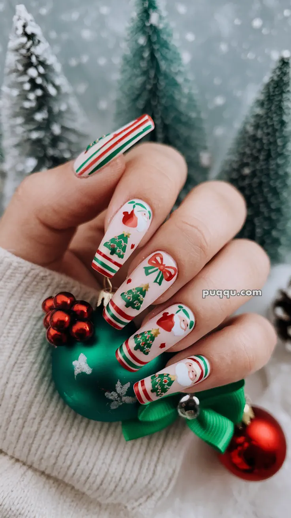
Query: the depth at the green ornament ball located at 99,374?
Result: It's 0.158 meters away.
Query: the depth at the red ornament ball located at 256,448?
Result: It's 0.184 meters away.
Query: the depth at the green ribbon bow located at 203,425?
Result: It's 0.174 meters away.
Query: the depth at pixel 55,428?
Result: It's 0.176 meters away.
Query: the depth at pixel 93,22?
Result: It's 0.197 meters away.
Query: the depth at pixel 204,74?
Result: It's 0.209 meters away.
